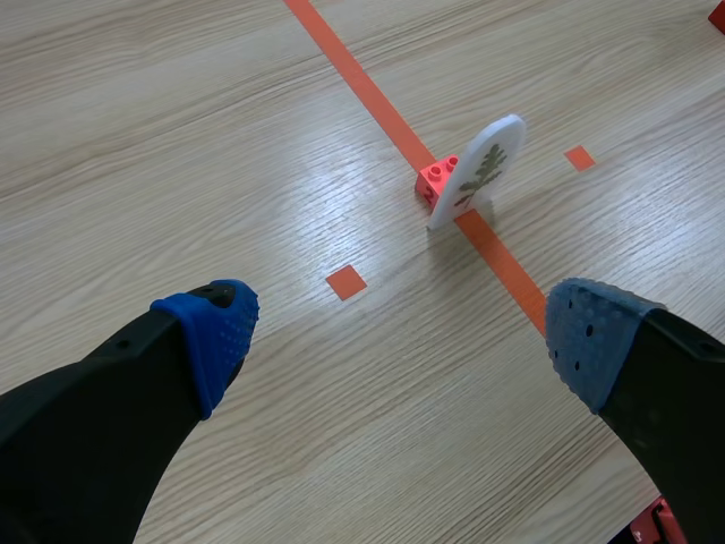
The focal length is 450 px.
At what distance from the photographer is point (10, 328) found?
27.0cm

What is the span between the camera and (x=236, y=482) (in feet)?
0.81

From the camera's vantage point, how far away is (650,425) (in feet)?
0.28

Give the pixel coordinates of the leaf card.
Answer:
(480,171)

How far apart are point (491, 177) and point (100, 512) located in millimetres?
274

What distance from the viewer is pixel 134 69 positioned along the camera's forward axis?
0.35 metres

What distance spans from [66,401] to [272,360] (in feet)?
0.70

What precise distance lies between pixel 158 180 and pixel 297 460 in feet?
0.70

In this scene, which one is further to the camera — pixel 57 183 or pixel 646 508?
pixel 57 183

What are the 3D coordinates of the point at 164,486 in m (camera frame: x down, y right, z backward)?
(0.114, -0.112, -0.244)

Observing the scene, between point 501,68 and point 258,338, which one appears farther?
point 501,68

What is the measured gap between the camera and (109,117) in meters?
0.33

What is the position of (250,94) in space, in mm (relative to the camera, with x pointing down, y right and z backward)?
(-147, -91, -349)

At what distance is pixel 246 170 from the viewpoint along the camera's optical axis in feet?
1.06

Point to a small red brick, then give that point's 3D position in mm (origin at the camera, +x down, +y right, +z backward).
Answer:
(436, 178), at (-72, 49, -313)

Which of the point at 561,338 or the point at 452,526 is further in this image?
the point at 452,526

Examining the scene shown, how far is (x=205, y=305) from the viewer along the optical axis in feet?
0.31

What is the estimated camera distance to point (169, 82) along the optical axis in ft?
1.14

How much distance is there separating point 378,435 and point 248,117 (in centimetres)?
25.1
